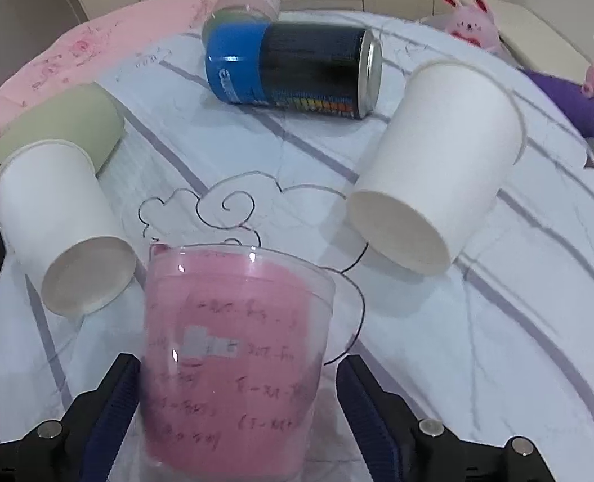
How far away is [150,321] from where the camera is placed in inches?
3.81

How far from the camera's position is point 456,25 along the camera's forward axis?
452 millimetres

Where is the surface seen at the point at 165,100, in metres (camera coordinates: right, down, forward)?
(-0.109, -0.125, 0.270)

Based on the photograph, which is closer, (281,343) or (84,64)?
(281,343)

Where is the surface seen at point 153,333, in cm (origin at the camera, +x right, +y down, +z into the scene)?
(-4.2, 2.7, 9.4)

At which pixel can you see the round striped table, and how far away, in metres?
(498, 336), 0.133 metres

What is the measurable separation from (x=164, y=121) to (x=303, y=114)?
11.0 cm

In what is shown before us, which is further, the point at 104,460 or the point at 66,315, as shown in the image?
the point at 66,315

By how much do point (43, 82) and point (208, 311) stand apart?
107.9 centimetres

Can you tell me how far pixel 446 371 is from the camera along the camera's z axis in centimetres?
12.8

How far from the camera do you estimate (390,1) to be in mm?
1502

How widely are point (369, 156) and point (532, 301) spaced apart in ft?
0.400

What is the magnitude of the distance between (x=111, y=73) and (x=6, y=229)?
289 millimetres

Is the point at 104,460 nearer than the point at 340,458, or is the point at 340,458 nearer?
the point at 104,460

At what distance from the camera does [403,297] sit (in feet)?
0.492

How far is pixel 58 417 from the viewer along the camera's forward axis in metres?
0.124

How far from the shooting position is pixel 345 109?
21.1 centimetres

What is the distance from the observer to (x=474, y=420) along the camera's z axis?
114 mm
